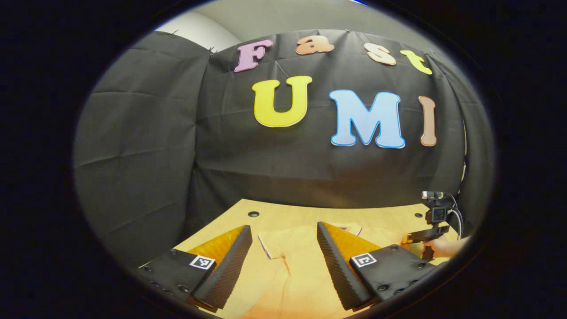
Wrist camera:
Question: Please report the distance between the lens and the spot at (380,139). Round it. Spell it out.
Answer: Twenty-four inches

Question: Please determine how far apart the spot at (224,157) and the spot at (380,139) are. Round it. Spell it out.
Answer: Thirty-seven inches

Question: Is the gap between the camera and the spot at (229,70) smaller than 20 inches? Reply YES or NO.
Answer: NO

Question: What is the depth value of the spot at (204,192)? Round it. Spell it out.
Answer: Thirty-eight inches

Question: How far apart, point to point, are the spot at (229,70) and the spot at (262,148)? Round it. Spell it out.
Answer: Thirty-two inches

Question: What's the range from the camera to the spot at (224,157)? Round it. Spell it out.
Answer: Thirty-five inches

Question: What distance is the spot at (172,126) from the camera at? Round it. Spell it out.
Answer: Thirty inches

